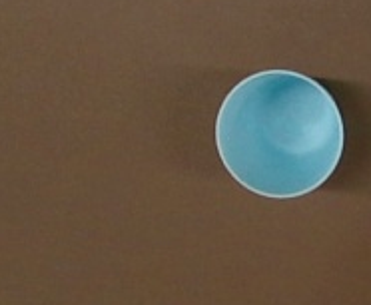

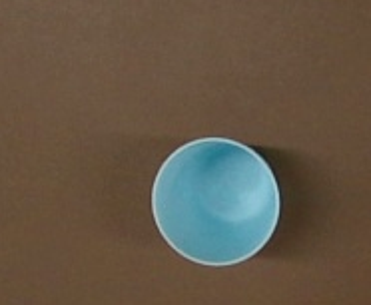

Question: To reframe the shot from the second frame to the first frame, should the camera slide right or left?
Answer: left

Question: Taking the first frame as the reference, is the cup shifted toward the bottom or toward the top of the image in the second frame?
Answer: toward the bottom

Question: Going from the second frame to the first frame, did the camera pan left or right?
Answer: left

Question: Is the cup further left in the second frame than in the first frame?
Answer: yes

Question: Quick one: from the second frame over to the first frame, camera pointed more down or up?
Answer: down

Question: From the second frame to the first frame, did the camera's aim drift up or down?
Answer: down

